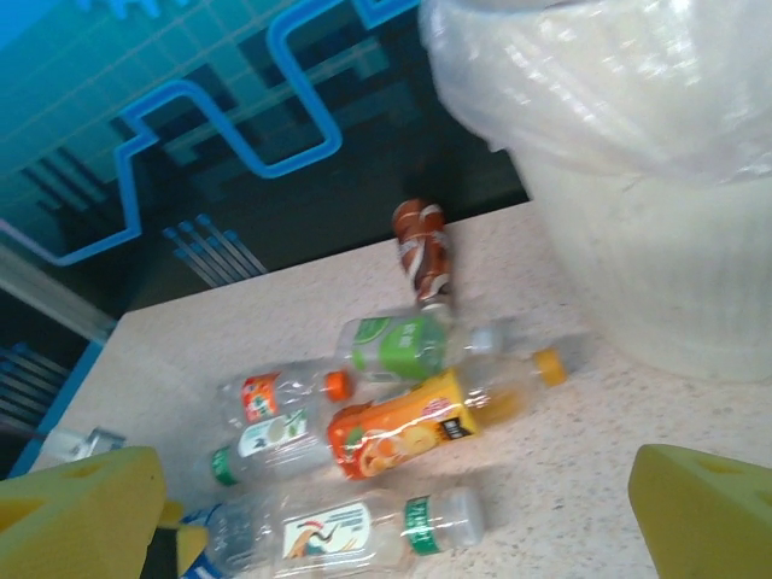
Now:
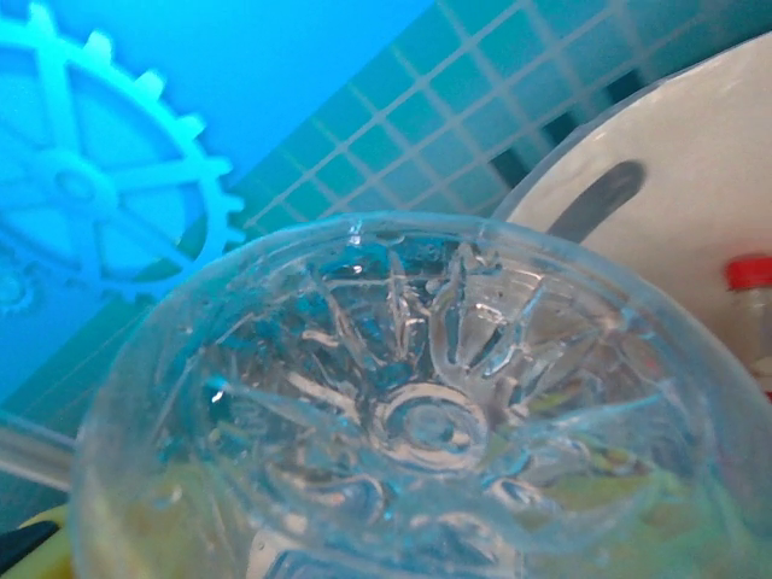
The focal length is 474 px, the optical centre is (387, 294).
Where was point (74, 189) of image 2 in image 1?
out of view
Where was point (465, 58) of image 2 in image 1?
out of view
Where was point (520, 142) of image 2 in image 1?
out of view
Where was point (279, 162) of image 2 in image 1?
out of view
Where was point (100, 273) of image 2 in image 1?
out of view
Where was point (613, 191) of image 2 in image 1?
out of view
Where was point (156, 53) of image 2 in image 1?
out of view
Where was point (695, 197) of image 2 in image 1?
out of view
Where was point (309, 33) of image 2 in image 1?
out of view
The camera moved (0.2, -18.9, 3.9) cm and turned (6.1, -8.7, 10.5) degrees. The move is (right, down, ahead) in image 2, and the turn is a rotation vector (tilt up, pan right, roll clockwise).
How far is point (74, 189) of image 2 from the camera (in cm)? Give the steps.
Match in image 1: out of view, so can't triangulate
Estimated depth: about 40.0 cm
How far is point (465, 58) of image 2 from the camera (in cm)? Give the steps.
Match in image 1: out of view, so can't triangulate
Estimated depth: about 29.3 cm
